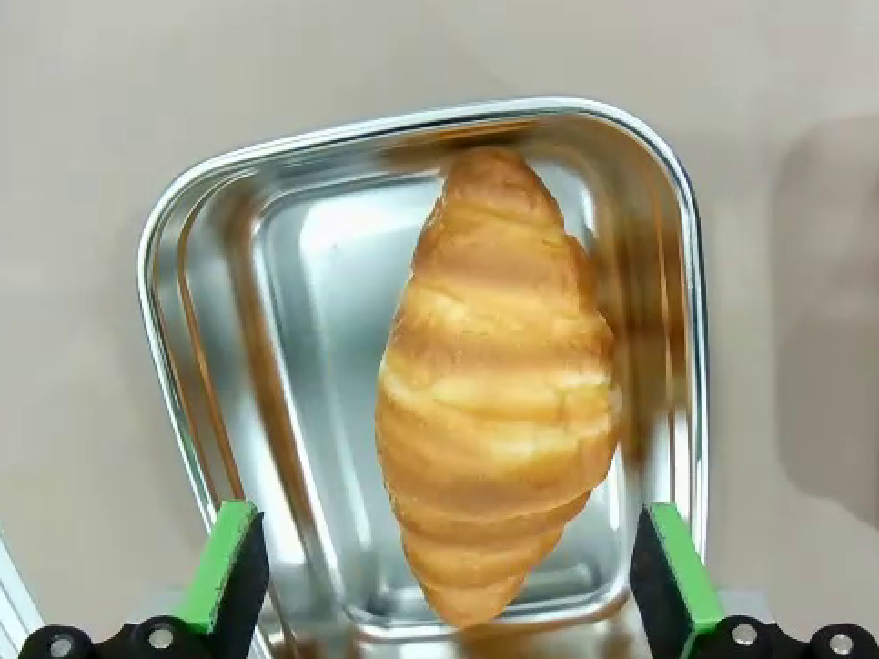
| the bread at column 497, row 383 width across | 65 millimeters |
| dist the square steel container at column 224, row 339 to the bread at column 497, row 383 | 75 millimeters |
